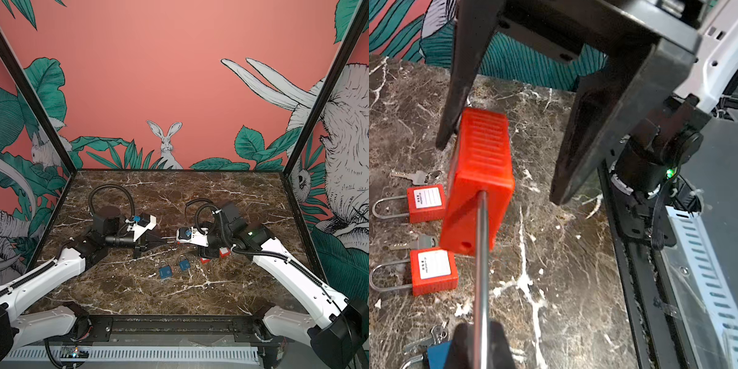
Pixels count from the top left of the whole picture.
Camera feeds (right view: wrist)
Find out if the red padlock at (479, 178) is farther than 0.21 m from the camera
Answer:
No
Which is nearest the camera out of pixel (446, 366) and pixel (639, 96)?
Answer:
pixel (446, 366)
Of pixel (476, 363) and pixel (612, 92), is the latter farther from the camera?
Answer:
Yes
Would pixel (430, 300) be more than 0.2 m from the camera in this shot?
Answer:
Yes
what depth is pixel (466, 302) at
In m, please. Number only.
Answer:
0.322
